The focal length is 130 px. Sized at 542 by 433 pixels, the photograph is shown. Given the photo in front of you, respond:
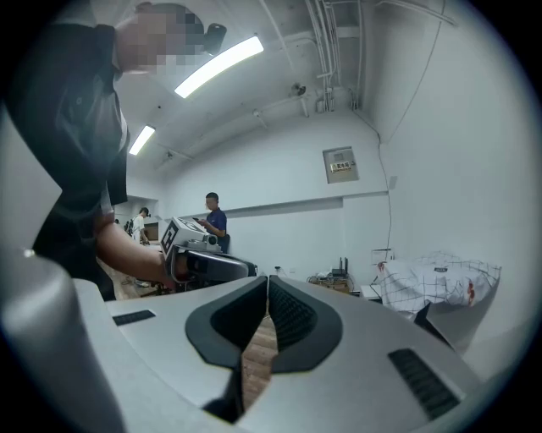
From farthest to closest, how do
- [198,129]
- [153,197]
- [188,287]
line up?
1. [153,197]
2. [198,129]
3. [188,287]

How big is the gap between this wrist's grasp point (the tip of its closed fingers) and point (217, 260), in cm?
8.6

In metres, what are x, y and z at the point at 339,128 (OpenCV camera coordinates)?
(1.094, -1.396, 1.712)

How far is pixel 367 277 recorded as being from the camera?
1.46 m

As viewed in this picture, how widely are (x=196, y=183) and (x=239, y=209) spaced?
1501mm

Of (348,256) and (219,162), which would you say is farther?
(219,162)

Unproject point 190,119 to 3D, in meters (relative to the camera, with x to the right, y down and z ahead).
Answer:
(-1.644, -1.930, 1.980)

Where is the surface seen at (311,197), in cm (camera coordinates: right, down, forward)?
(58.0, -25.7, 182.6)

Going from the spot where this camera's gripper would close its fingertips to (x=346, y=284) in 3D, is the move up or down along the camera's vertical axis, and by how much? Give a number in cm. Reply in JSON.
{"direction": "down", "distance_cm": 87.6}

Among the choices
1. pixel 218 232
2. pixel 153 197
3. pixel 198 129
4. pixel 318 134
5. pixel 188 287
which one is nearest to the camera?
pixel 188 287

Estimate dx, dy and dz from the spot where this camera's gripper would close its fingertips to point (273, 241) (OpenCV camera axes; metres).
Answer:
(0.047, 0.391, 2.015)

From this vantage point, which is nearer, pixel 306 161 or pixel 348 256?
pixel 348 256

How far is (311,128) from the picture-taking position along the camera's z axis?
1.89 meters

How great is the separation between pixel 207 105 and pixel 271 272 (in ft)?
10.59

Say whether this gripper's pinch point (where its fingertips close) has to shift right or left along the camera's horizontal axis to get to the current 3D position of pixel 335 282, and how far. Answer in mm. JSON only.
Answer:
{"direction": "right", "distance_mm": 860}

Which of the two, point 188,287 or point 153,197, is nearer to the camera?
point 188,287

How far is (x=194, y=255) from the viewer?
169 mm

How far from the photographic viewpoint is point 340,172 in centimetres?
171.4

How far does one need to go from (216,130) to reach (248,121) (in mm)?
689

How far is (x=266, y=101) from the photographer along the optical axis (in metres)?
1.81

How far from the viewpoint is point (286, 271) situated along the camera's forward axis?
6.609ft

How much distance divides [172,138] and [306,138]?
119.02 inches

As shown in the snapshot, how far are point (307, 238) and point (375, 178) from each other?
4.356 feet

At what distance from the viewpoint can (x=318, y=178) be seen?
1.80 meters

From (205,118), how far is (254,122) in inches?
39.85

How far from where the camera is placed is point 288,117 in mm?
2047

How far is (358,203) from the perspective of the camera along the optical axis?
159.5cm
